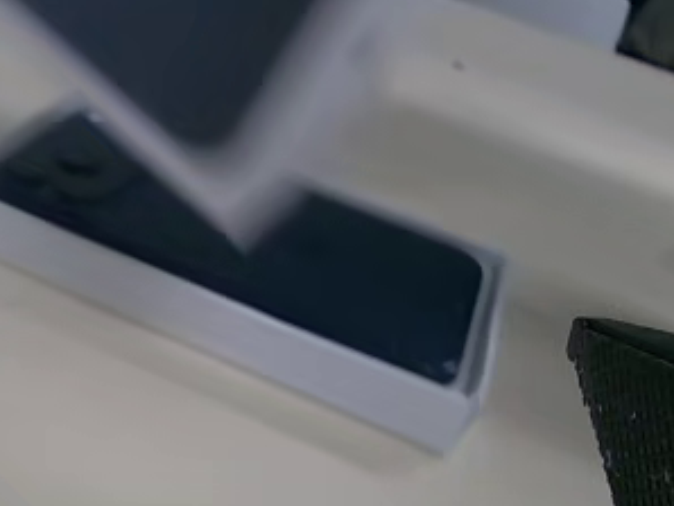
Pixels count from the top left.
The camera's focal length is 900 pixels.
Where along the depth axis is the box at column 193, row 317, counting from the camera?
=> 25 cm
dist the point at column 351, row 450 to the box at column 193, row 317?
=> 6 cm
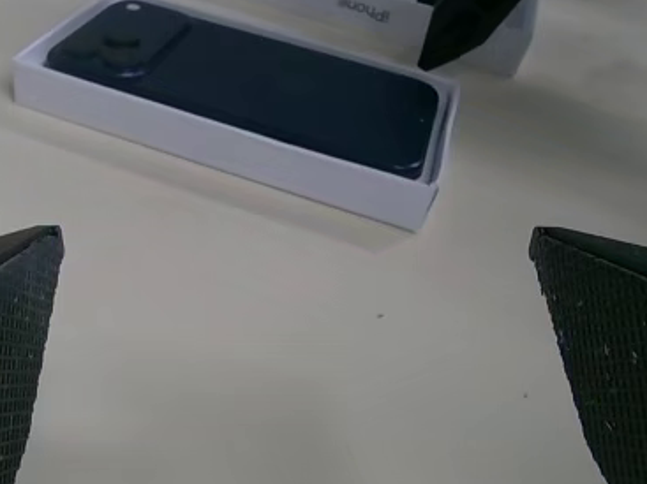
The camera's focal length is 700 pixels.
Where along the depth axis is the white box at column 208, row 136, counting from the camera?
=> 26 cm
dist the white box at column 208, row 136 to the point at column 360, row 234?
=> 7 cm
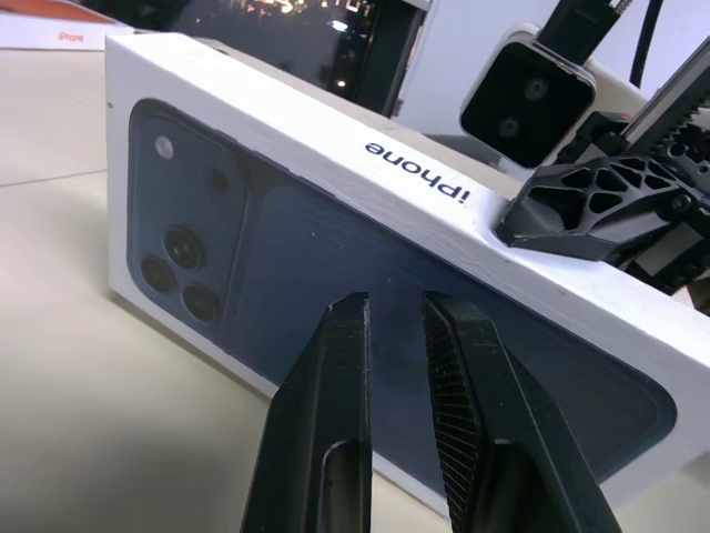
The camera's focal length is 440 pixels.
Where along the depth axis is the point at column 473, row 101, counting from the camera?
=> 19 cm
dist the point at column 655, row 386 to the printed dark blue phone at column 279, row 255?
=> 10 cm
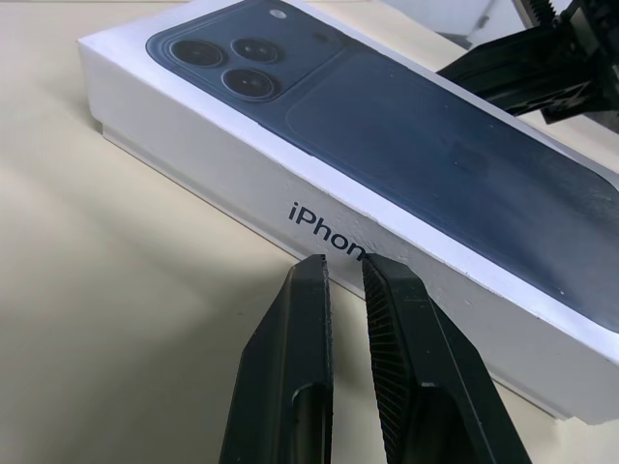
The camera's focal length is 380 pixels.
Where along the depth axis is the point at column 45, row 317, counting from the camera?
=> 9 cm
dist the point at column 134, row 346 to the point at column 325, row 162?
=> 7 cm
